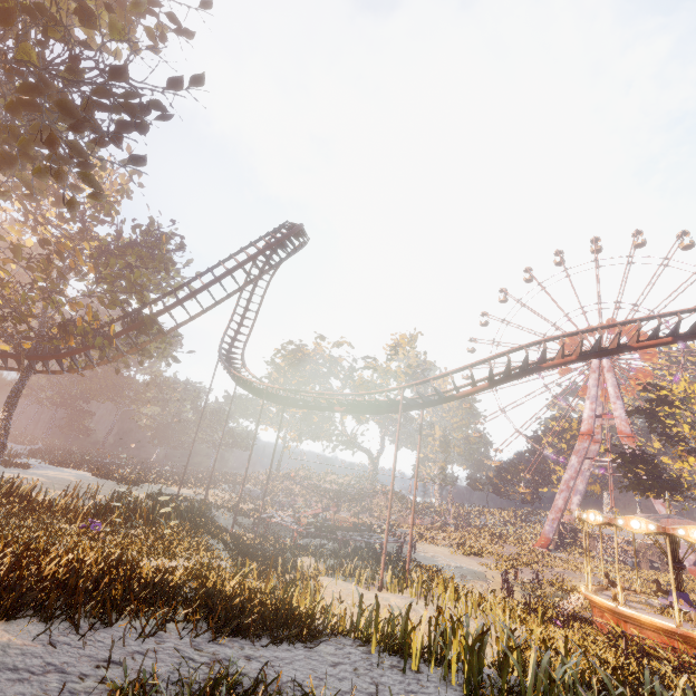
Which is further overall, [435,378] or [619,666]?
[435,378]

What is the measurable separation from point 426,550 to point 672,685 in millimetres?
22110

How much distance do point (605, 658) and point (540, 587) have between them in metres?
13.8

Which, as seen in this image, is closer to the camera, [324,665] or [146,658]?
[146,658]

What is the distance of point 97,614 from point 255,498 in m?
46.6

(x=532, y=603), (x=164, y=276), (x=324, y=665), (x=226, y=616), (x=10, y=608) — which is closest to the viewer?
(x=10, y=608)

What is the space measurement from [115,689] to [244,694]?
137 cm

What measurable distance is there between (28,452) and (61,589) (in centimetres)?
5788

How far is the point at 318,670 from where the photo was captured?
5.45 m

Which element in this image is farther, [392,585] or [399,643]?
[392,585]

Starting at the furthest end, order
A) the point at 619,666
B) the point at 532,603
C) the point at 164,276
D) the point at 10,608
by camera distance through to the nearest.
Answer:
the point at 164,276
the point at 532,603
the point at 619,666
the point at 10,608

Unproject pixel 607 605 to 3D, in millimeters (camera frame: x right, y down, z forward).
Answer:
(11571, 11485, 16012)

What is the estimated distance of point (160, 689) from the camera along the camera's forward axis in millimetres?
3827

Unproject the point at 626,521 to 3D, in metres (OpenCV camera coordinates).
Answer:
(12.56, 7.84, 16.21)

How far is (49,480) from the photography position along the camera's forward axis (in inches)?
1043

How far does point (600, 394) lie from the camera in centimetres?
5316

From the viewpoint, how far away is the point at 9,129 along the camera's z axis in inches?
265

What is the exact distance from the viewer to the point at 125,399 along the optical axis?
68.1 meters

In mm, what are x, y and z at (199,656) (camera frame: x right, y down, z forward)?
(-2051, 4244, 4895)

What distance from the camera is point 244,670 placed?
4810 millimetres

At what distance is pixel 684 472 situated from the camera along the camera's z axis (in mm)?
32830

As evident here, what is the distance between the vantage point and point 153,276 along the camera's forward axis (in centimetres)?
2419

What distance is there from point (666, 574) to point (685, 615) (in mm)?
32417
